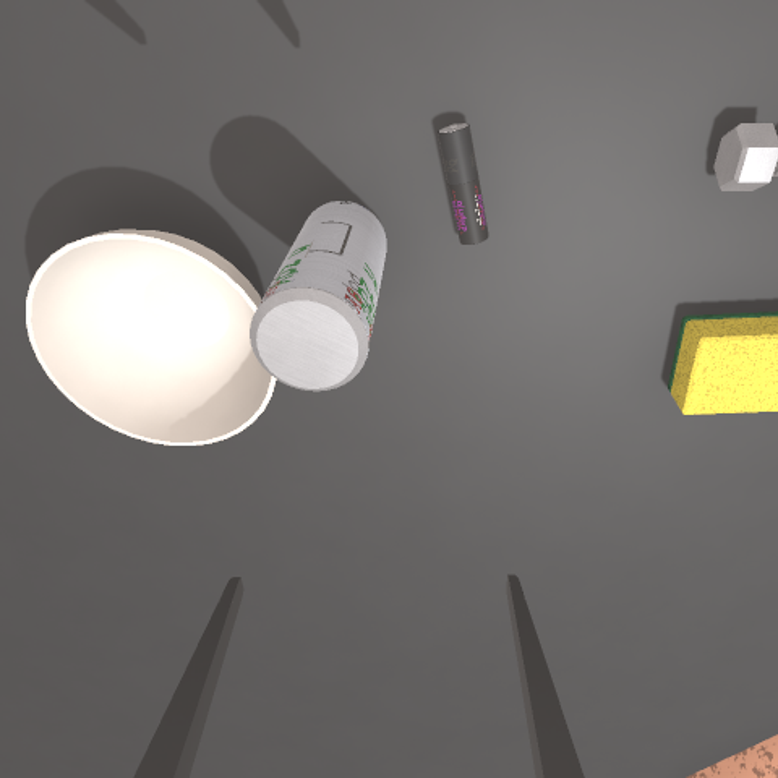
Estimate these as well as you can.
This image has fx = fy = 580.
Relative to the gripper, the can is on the left.
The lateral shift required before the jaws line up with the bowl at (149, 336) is 174 mm left.
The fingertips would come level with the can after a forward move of 132 mm.
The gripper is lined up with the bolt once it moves 198 mm right and 59 mm up.
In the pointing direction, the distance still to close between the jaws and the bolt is 226 mm.
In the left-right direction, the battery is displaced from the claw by 38 mm right.
